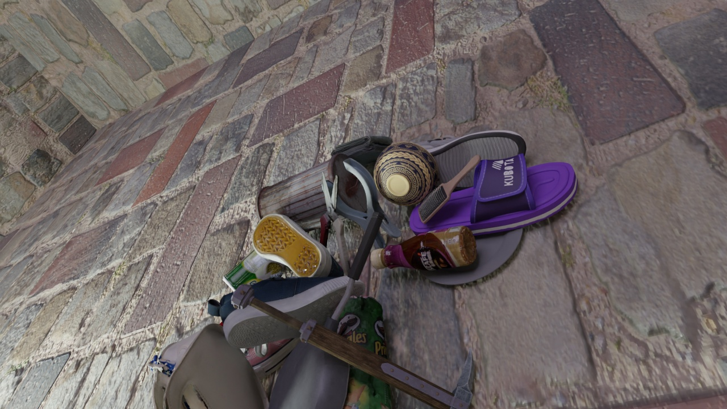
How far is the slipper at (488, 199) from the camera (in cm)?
80.9
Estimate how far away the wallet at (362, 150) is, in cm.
110.6
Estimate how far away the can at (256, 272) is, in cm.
103.1
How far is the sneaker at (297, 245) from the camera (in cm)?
94.3
